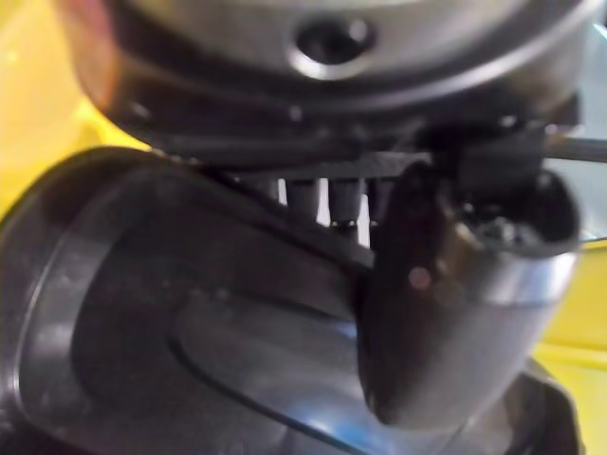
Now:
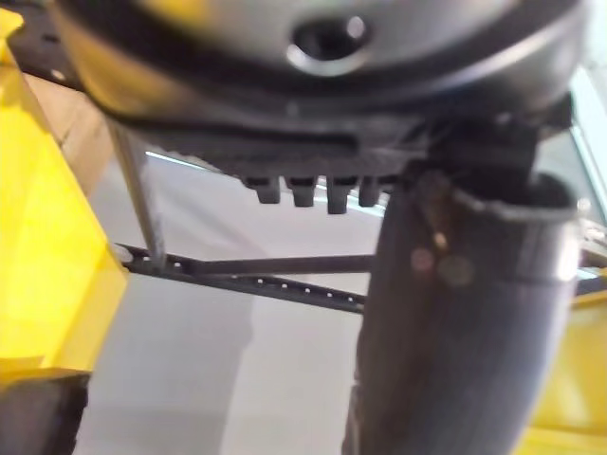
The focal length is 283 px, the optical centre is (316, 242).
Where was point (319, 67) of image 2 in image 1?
moved
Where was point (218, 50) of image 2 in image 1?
on the gripper
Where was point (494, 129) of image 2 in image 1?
on the gripper
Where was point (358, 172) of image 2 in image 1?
on the gripper
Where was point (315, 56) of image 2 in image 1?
moved
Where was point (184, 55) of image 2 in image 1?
on the gripper
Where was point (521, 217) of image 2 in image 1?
moved
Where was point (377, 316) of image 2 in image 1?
on the gripper
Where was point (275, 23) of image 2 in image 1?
moved
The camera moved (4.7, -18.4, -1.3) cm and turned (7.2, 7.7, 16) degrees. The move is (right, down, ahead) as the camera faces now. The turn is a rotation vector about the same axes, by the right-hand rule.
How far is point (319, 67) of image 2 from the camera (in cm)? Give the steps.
Same point in image 1: it moved, so can't triangulate
Depth ≈ 4.5 cm
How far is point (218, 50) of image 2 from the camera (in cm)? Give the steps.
Same point in image 1: it moves with the camera, so can't triangulate
Depth ≈ 4.4 cm
